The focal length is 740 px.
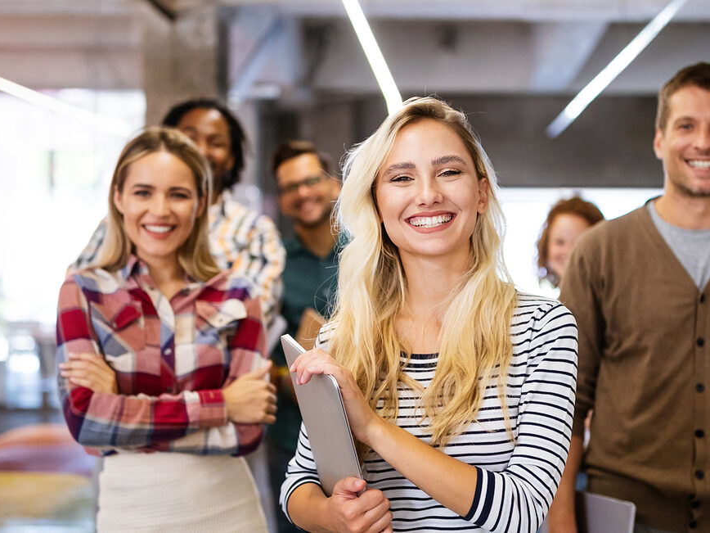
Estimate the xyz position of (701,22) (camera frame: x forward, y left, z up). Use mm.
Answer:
(3961, -1921, 1353)

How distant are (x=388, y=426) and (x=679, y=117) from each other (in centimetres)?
135

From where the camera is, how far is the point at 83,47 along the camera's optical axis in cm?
376

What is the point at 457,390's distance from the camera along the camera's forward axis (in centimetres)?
132

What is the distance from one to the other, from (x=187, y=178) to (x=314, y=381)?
3.28ft

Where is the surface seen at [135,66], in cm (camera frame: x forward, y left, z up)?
(424, 122, 111)

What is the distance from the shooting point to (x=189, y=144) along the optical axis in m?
2.11

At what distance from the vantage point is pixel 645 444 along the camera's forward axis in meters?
1.95

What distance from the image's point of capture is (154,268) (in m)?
2.08

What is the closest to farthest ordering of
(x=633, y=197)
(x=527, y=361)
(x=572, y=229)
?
(x=527, y=361) < (x=572, y=229) < (x=633, y=197)

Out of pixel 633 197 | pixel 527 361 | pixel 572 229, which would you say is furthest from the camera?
pixel 633 197

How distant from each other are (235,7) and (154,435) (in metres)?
3.24

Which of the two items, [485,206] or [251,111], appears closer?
[485,206]

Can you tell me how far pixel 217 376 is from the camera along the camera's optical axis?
196 cm

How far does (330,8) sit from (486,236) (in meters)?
3.20

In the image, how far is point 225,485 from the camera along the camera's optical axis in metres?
1.96

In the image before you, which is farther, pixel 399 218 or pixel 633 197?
pixel 633 197

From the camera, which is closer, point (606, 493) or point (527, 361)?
point (527, 361)

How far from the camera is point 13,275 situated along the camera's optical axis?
325 cm

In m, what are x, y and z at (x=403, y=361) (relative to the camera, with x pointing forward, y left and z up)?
(1.42, -0.09, -0.18)

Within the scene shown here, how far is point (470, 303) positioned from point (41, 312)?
2.64 meters

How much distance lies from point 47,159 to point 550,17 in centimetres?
274

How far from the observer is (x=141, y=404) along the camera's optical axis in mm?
1809
